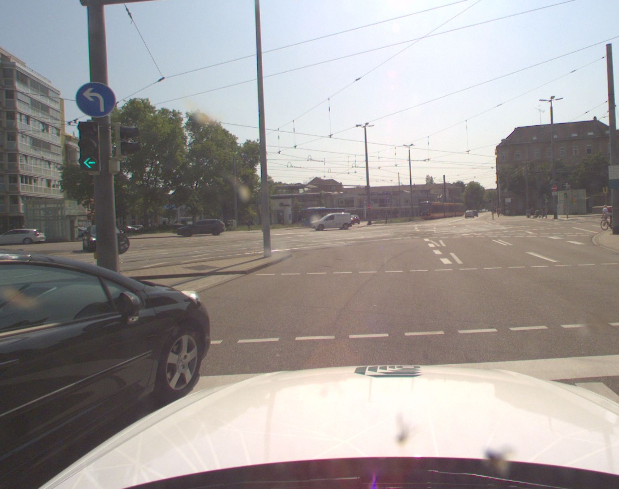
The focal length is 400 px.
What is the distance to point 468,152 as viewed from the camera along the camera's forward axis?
27039 mm

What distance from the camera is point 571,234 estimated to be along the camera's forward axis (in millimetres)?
20745

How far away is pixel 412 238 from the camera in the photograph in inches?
885

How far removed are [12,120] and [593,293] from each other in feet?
228

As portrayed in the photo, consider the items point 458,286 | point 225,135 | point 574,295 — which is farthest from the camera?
point 225,135

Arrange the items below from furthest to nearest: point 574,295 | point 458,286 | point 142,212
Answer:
1. point 142,212
2. point 458,286
3. point 574,295

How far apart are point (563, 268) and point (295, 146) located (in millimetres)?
16829

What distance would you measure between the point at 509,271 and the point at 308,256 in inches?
301

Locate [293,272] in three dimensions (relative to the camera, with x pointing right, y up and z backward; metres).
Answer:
(-0.37, -0.75, -11.51)

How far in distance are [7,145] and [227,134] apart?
110 ft

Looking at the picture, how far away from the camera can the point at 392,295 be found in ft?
24.5

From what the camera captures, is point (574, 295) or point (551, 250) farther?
point (551, 250)

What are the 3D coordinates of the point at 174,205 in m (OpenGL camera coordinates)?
(-22.74, 6.94, -75.28)

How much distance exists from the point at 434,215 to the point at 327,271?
66451mm

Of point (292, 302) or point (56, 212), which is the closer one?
point (292, 302)

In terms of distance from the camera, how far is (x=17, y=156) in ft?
194

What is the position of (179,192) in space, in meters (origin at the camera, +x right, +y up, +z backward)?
(-19.62, 8.19, -67.35)

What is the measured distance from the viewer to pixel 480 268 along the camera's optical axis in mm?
10728

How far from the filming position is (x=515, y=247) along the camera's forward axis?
15.8 meters

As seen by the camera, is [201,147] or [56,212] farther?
[201,147]

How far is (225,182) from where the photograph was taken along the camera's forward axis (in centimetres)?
6949

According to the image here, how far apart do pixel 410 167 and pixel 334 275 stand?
223ft

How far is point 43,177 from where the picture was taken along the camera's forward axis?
214 feet
